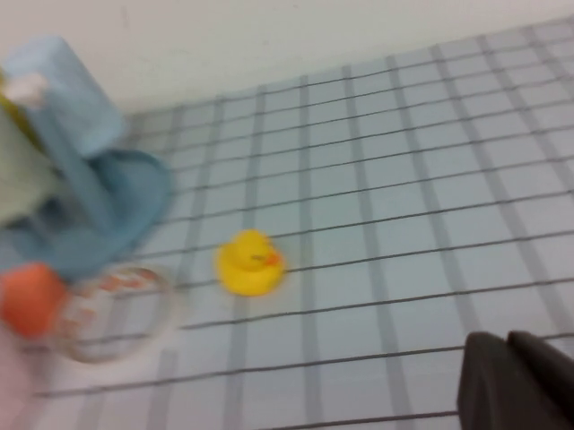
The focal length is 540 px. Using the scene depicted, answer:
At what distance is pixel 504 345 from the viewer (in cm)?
10.5

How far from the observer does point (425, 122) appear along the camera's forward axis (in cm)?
50.5

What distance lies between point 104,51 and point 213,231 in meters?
0.29

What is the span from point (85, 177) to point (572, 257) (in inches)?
14.62

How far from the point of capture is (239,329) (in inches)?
14.74

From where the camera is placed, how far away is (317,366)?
0.34m

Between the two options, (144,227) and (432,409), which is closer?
(432,409)

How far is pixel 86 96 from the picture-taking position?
0.46 meters

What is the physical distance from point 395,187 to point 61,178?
0.32m

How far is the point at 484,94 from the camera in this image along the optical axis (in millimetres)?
518

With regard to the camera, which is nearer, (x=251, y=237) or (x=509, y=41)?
(x=251, y=237)

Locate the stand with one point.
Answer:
(126, 202)

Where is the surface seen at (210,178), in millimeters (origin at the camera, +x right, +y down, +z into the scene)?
(-66, -41, 515)

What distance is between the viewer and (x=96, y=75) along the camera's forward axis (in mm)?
627

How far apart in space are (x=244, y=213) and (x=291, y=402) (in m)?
0.18

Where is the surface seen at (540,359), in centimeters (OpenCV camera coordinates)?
(4.7, 2.5, 9.9)

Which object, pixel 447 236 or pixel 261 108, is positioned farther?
pixel 261 108

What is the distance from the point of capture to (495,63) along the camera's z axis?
1.823ft
